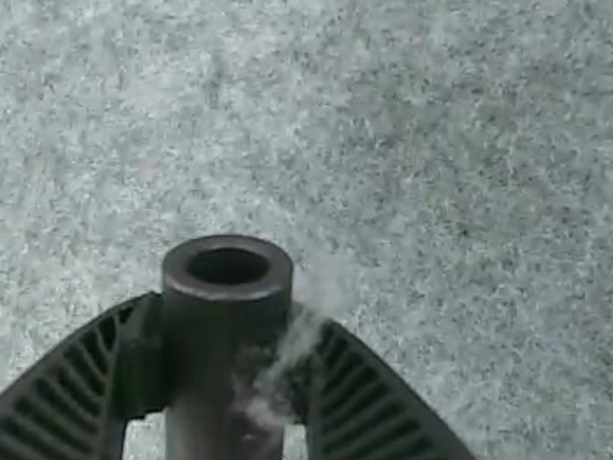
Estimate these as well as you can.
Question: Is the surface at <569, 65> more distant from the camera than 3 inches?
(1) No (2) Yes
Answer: (2)

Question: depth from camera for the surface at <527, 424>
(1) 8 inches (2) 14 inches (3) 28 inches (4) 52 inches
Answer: (1)

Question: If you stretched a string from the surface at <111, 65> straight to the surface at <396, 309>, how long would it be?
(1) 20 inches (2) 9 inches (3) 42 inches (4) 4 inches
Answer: (4)

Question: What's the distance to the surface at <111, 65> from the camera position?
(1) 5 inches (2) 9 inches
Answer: (2)

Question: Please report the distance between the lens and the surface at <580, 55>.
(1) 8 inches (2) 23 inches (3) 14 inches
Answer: (1)

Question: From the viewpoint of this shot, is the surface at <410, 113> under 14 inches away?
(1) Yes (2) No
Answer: (1)

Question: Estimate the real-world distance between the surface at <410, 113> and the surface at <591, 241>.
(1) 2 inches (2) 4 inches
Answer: (1)

